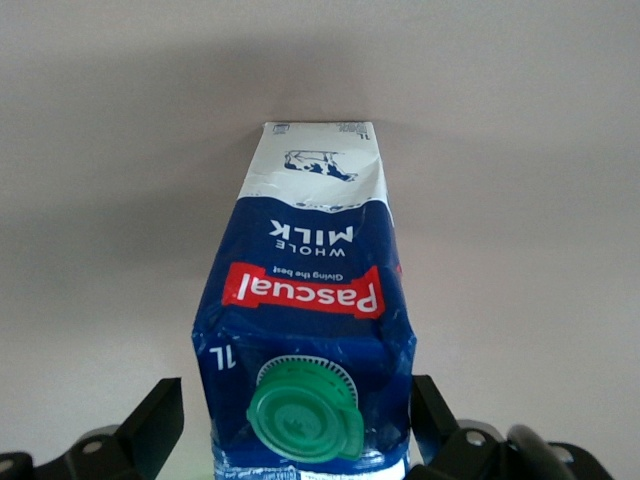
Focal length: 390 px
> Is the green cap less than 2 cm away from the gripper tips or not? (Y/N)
N
